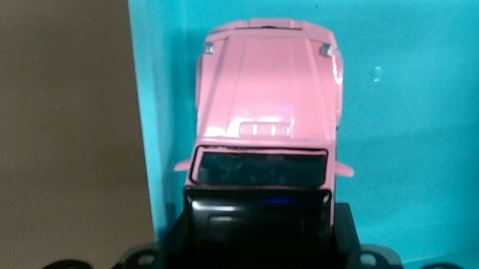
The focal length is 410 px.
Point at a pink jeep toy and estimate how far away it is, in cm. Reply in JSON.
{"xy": [265, 167], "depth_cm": 12.6}
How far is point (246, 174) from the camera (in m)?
0.12
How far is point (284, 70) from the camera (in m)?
0.14
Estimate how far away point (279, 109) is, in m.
0.14
